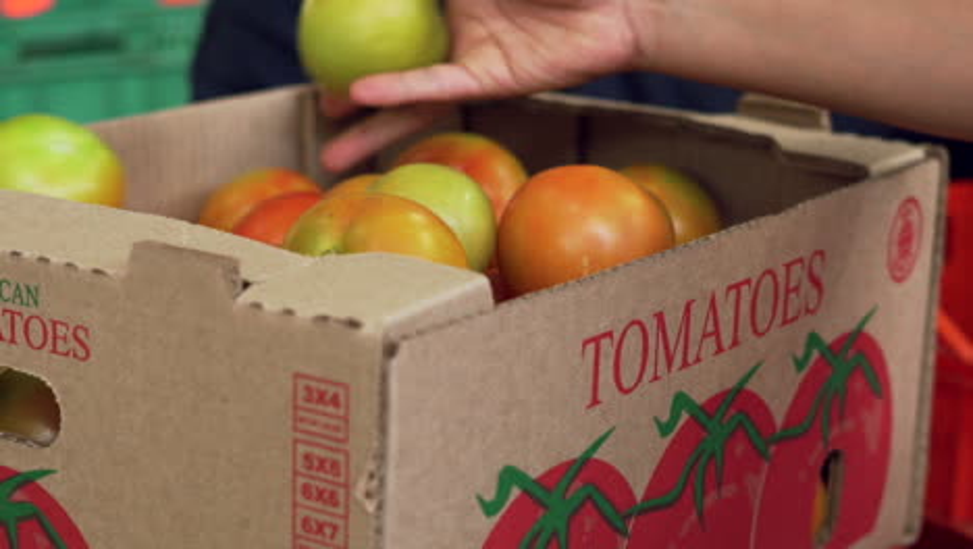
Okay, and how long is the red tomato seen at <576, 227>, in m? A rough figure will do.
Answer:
0.08m
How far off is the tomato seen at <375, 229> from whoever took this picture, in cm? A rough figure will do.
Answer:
86cm
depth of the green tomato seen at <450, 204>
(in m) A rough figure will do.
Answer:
0.93m
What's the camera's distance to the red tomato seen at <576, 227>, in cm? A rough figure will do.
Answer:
90cm
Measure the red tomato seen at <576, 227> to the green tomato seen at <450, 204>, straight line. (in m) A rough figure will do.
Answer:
0.07m
